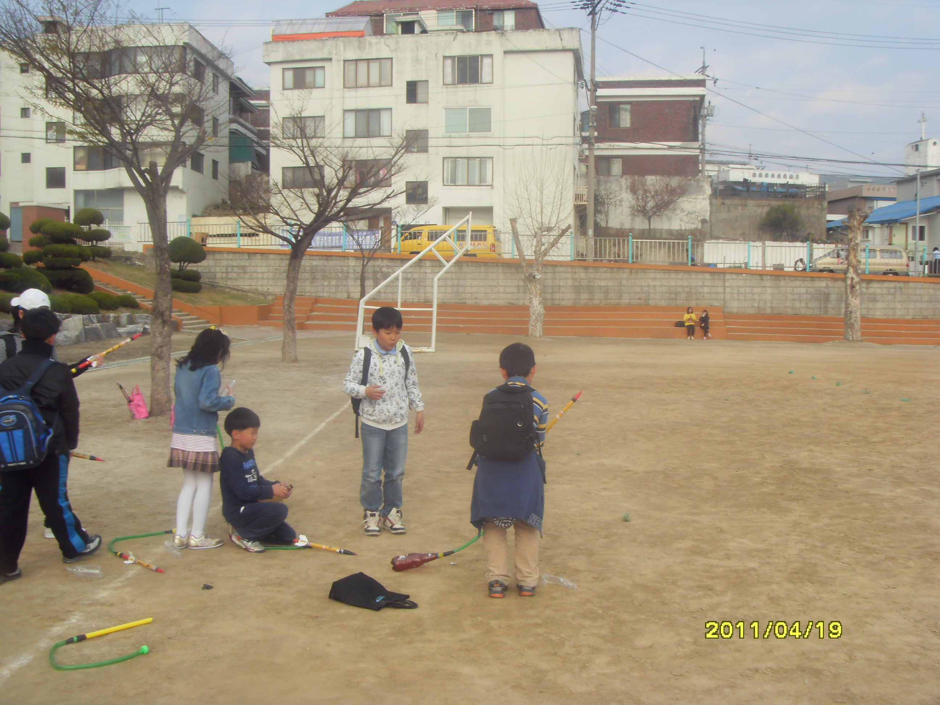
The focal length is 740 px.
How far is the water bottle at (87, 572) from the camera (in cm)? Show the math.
Edge pixels: (67, 570), (102, 572)
True size ≈ 20.7 cm
Size in the image = √((102 - 67)² + (572 - 570)²) = 35 px
Depth = focal length · true size / size in the image = 740 · 20.7 / 35 = 437.7 cm
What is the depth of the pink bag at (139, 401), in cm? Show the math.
Edge pixels: (134, 386), (146, 418)
True size ≈ 39.8 cm
Size in the image = √((146 - 134)² + (418 - 386)²) = 34 px
Depth = focal length · true size / size in the image = 740 · 39.8 / 34 = 866.2 cm
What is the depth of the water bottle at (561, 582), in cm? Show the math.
Edge pixels: (540, 579), (576, 585)
True size ≈ 22.2 cm
Size in the image = √((576 - 540)² + (585 - 579)²) = 36 px
Depth = focal length · true size / size in the image = 740 · 22.2 / 36 = 456.3 cm
